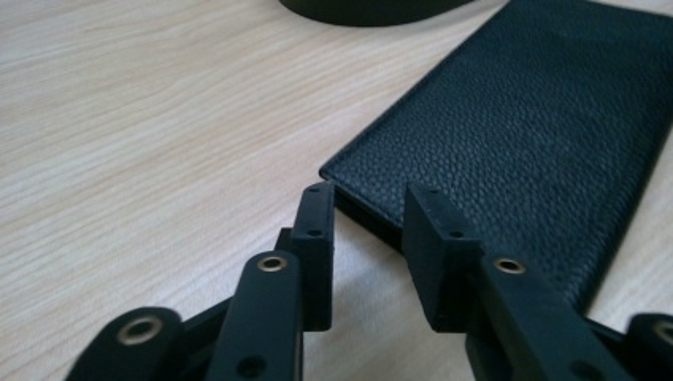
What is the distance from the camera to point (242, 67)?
201 mm

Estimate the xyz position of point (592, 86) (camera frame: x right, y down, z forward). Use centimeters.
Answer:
(11.6, -4.7, 15.5)

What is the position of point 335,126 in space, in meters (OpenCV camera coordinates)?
(-0.001, -0.032, 0.169)

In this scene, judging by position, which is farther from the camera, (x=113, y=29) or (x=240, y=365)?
(x=113, y=29)

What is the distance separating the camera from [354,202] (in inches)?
5.06

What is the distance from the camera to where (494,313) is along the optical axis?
0.061 metres

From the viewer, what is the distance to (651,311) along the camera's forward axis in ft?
0.367

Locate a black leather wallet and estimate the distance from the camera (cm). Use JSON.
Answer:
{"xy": [524, 119], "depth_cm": 14.6}

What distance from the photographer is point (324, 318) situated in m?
0.080

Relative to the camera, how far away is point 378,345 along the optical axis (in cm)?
11.0

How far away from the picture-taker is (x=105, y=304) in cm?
12.2

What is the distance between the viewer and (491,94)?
6.13 inches

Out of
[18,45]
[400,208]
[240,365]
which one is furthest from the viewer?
[18,45]

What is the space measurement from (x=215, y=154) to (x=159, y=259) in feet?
0.176

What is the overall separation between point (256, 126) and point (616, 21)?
0.198 meters

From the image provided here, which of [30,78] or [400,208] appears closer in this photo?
[400,208]
